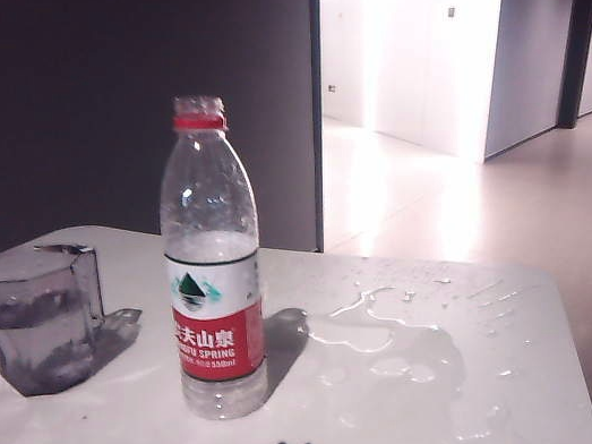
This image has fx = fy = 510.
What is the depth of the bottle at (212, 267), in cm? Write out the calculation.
Actual size ≈ 22.7 cm
Edge pixels: (198, 97), (225, 418)
Apparent size = √((225 - 198)² + (418 - 97)²) = 322 px
Depth = focal length · actual size / apparent size = 510 · 22.7 / 322 = 36.0 cm
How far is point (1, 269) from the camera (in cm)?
40.7
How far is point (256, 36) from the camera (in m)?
2.159
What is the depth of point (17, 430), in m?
0.375
